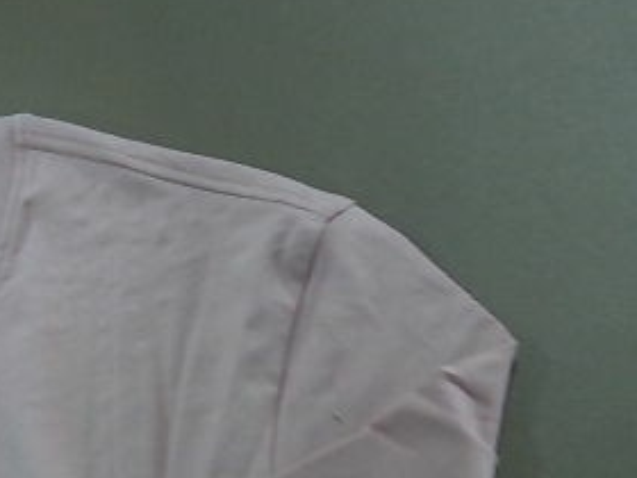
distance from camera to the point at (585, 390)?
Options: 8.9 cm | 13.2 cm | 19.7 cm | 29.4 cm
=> 29.4 cm
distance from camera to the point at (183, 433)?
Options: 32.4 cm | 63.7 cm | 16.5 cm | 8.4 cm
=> 32.4 cm
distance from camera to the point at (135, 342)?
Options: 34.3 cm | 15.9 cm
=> 34.3 cm
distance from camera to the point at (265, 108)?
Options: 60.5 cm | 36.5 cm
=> 36.5 cm
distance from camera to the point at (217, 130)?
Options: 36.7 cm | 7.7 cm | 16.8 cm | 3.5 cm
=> 36.7 cm
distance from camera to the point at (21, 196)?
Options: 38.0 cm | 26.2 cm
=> 38.0 cm
